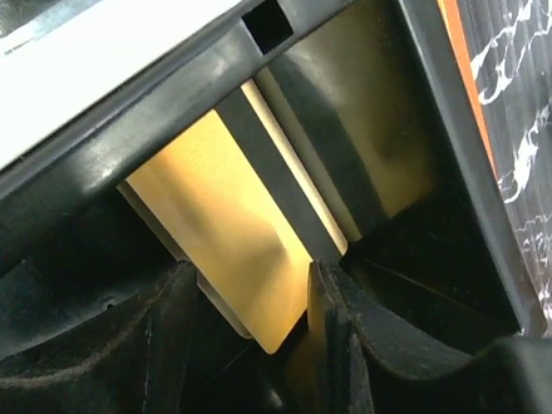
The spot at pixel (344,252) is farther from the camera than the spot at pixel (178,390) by 6.3 cm.
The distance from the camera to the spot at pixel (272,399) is 17.4 cm.
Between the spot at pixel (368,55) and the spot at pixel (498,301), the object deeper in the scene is the spot at pixel (498,301).
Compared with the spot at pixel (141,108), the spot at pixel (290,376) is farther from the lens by 10.4 cm.
